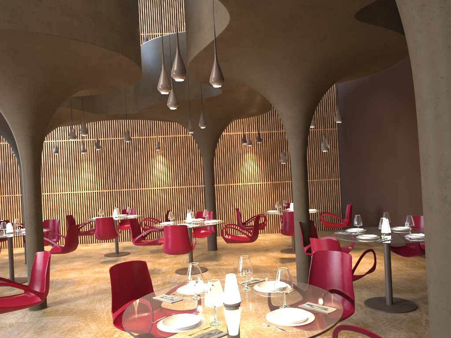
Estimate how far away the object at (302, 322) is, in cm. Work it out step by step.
Endpoints: (266, 319), (314, 316)
Physical span ≈ 33.3 cm
Apparent span = √((314 - 266)² + (319 - 316)²) = 48 px
Focal length ≈ 390 px
Distance = focal length × physical span / apparent span = 390 × 33.3 / 48 = 270.6 cm
